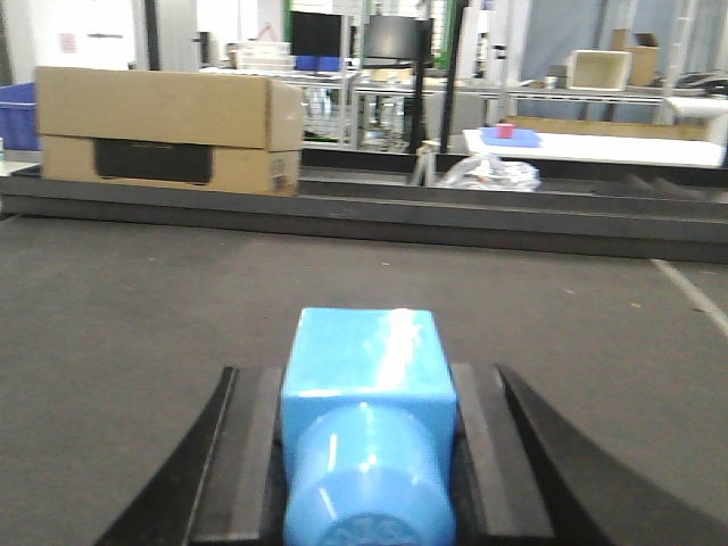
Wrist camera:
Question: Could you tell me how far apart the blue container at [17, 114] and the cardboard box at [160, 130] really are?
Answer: about 91.1 cm

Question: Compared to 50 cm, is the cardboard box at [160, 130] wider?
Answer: no

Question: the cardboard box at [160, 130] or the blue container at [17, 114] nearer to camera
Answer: the cardboard box

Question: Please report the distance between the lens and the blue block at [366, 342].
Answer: about 11.2 cm

